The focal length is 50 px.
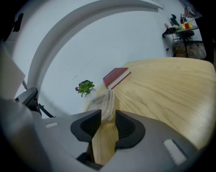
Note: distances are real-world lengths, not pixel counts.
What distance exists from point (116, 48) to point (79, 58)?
1.224ft

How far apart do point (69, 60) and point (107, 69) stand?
1.283ft

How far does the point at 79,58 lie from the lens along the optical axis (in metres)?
0.41

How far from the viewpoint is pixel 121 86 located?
0.26 meters

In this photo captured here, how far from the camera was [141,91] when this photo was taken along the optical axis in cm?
15.1

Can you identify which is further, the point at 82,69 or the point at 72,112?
the point at 72,112

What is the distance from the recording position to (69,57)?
0.39 meters

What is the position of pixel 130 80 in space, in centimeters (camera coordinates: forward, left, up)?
(24.1, -10.8, 2.4)

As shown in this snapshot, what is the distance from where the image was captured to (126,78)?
0.28 meters

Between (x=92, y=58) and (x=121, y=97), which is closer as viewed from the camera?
(x=121, y=97)

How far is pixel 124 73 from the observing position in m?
0.29

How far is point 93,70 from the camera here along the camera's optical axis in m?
0.47

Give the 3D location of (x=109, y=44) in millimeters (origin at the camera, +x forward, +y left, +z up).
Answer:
(420, 0, 409)

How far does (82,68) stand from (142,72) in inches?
19.11

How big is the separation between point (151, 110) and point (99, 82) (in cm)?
47.6

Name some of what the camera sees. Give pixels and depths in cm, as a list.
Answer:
- small potted purple flower (84, 87): 26.5 cm
- red book (117, 76): 29.6 cm

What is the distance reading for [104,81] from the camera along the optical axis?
1.271 feet

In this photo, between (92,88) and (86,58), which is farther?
(86,58)
